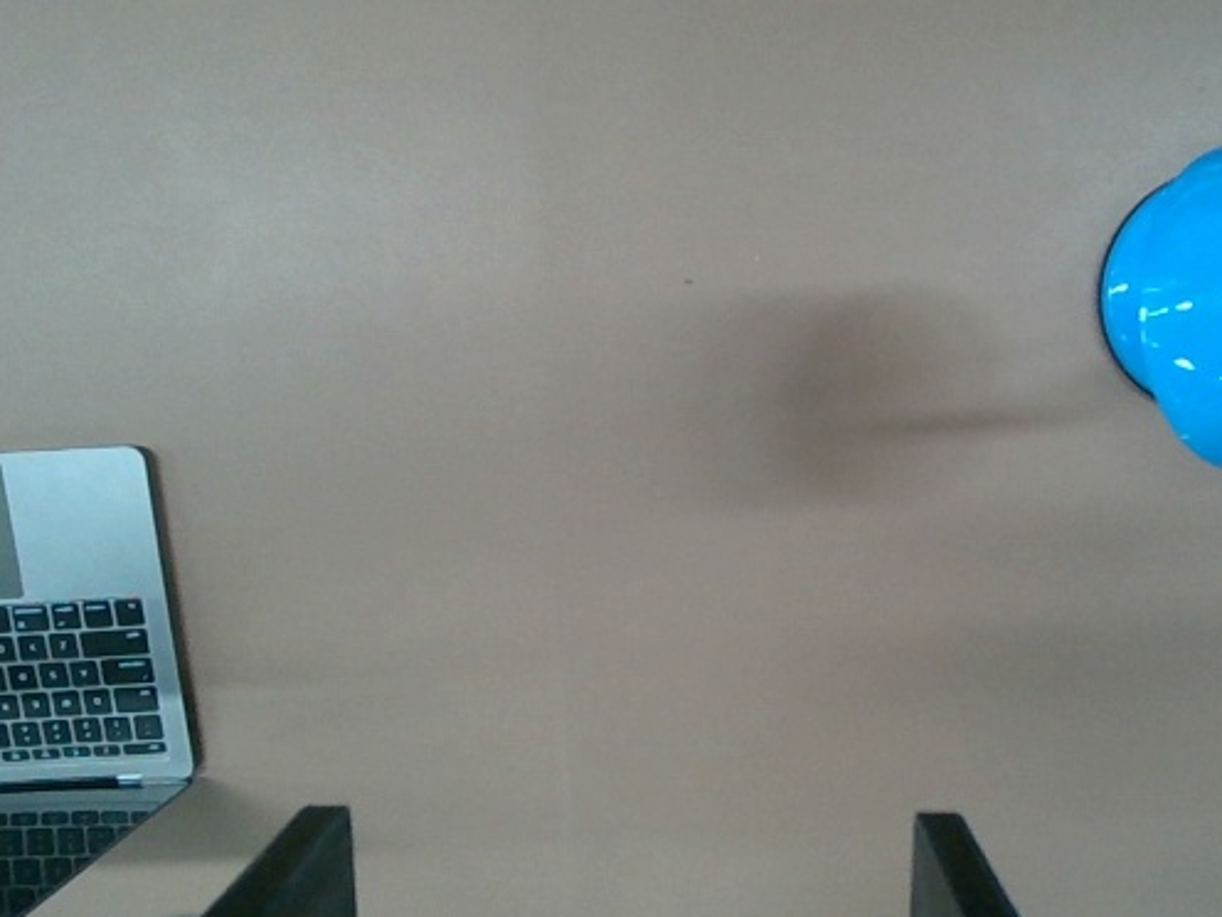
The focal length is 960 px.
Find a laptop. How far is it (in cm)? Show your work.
Position in the image: (50, 696)
Edges: (55, 452), (55, 888)
Span in pixels = 888 − 452 = 436 px
Actual span ≈ 24.3 cm
Depth = focal length × actual span / span in pixels = 960 × 24.3 / 436 = 53.5 cm
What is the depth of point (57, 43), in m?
0.53
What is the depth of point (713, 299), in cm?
55.3
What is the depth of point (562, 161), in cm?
53.9
